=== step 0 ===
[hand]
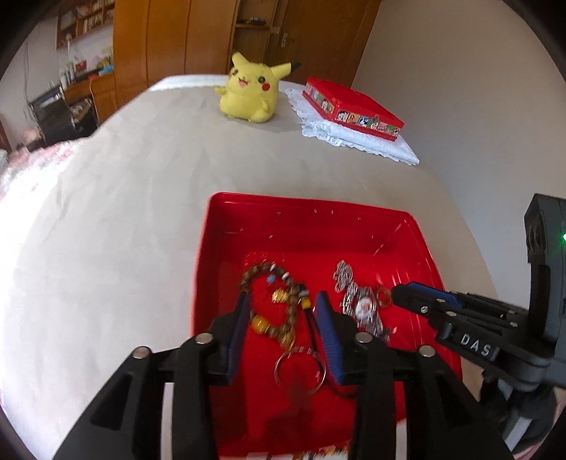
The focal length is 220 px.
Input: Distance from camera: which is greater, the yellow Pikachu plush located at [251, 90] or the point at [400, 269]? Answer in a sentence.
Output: The yellow Pikachu plush located at [251, 90] is deeper.
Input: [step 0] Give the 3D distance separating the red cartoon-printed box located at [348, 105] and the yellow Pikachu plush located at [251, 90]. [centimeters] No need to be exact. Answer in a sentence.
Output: They're about 23 centimetres apart.
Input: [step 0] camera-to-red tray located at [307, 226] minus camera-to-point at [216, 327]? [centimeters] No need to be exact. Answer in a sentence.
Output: The gap is 17 centimetres.
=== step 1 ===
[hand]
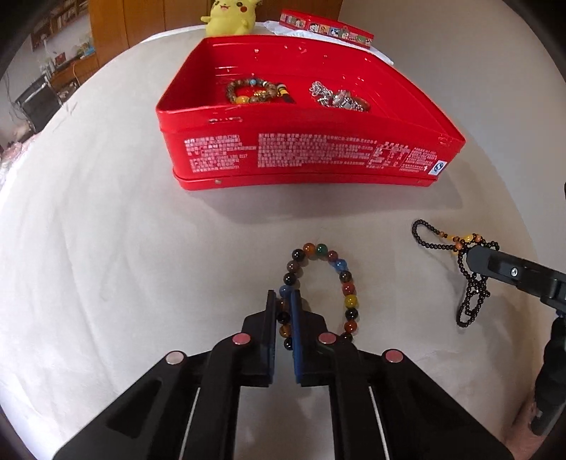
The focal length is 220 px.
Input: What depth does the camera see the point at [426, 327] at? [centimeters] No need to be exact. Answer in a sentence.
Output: The depth is 12 centimetres.
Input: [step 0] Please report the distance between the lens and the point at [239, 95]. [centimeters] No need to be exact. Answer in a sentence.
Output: It's roughly 37 centimetres from the lens.
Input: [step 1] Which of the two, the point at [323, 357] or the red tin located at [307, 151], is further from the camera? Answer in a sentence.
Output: The red tin located at [307, 151] is more distant.
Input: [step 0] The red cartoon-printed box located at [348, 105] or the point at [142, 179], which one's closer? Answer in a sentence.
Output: It's the point at [142, 179].
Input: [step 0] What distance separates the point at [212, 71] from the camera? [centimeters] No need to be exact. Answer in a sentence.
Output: I'd estimate 134 centimetres.
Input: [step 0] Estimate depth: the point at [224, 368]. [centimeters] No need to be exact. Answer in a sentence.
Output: I'd estimate 7 centimetres.
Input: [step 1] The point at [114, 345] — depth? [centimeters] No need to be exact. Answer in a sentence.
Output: That's 9 centimetres.
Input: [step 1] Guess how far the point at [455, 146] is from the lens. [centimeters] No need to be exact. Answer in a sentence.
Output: Its depth is about 13 centimetres.
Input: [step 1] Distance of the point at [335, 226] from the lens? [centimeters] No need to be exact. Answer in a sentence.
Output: I'd say 15 centimetres.
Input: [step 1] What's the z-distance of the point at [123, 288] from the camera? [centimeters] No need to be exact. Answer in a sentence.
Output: Its depth is about 11 centimetres.
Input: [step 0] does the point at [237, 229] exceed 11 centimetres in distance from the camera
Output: Yes
